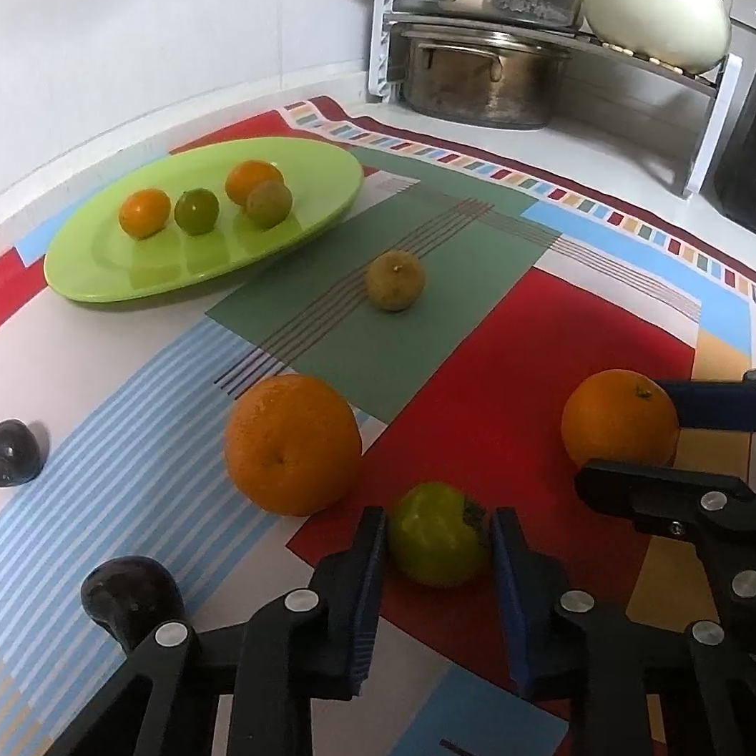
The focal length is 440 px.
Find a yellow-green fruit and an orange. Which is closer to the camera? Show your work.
Yellow-green fruit: at (393, 278), depth ≈ 17.7 cm
Orange: at (294, 450), depth ≈ 10.9 cm
Comparison: 10.9 < 17.7
Closer to the camera: orange
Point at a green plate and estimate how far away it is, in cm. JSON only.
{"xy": [95, 262], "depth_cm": 19.1}
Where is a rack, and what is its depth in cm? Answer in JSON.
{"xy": [385, 78], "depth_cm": 42.8}
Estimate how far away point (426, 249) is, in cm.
22.9
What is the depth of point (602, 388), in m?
0.134
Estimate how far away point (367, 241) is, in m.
0.230
